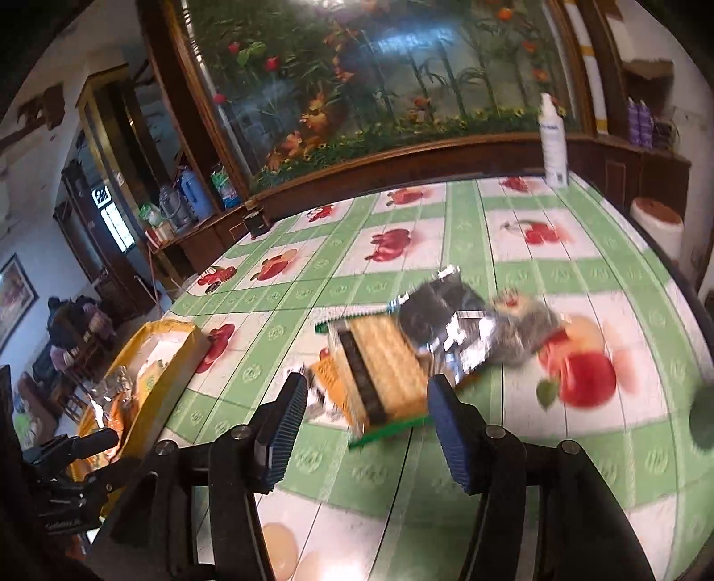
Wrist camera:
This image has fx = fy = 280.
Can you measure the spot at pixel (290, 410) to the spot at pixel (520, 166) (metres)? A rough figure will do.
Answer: 1.25 metres.
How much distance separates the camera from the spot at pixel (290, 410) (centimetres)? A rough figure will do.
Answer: 9 centimetres.
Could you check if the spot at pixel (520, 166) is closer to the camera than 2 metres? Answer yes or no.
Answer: Yes.
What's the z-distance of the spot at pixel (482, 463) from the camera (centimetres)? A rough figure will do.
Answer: 6 centimetres.
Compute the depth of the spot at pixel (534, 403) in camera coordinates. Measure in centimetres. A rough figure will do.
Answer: 15 centimetres.
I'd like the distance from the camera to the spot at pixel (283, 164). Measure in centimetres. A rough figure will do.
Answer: 125 centimetres.
